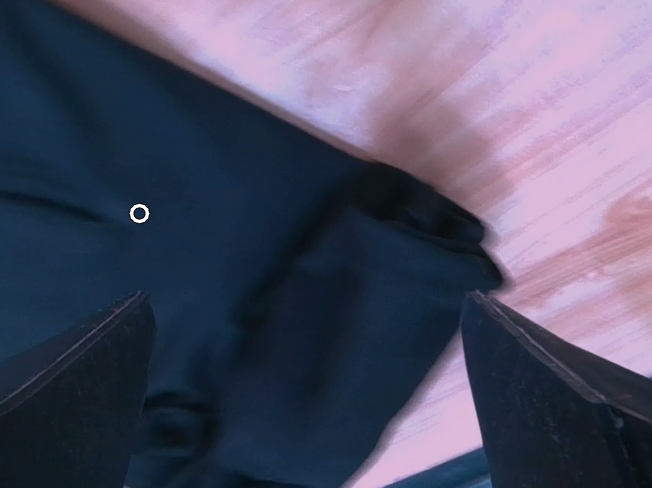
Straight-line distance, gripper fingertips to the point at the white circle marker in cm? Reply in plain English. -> It measures 12.3cm.
